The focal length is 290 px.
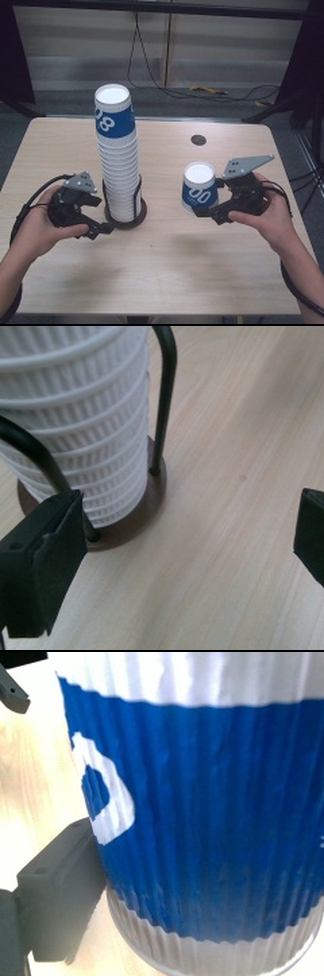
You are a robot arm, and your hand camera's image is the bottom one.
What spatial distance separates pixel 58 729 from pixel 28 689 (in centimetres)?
12.1

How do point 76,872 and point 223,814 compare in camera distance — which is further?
point 76,872

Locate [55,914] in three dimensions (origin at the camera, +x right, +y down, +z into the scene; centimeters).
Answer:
(-2.3, 2.2, 6.7)

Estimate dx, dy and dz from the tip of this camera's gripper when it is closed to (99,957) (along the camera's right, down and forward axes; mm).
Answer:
(-65, 100, 110)

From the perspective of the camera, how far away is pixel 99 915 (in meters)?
0.239

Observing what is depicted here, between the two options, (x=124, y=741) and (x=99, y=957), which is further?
(x=99, y=957)

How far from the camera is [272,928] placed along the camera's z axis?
0.066 metres

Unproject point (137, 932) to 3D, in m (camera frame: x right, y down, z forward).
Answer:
(-0.006, 0.031, 0.077)

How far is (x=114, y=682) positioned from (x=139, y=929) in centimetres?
5.8

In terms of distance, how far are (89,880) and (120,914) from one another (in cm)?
1.2

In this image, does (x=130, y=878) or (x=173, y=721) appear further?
(x=130, y=878)

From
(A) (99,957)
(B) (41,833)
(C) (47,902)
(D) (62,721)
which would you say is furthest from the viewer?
(D) (62,721)

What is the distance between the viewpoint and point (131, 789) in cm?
5.3

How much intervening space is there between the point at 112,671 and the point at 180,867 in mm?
36

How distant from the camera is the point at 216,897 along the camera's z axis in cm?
6.0

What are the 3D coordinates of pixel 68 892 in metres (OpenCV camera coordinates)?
(-0.021, 0.018, 0.070)

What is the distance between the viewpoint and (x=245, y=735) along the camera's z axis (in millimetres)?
43

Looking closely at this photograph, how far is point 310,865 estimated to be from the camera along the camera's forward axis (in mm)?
59

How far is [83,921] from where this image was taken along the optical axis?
77 millimetres

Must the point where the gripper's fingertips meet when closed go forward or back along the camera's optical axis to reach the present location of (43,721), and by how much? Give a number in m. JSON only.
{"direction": "forward", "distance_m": 0.290}

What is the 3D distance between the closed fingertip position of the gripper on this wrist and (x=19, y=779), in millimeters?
293

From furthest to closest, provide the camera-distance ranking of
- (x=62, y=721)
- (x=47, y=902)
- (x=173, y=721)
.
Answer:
(x=62, y=721) → (x=47, y=902) → (x=173, y=721)

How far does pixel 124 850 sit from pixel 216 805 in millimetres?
24

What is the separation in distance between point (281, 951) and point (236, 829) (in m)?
0.041

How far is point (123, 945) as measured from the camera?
22.3cm

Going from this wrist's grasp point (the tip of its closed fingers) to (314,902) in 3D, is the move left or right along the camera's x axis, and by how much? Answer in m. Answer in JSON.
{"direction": "right", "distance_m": 0.018}

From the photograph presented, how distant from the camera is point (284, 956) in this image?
0.073 metres
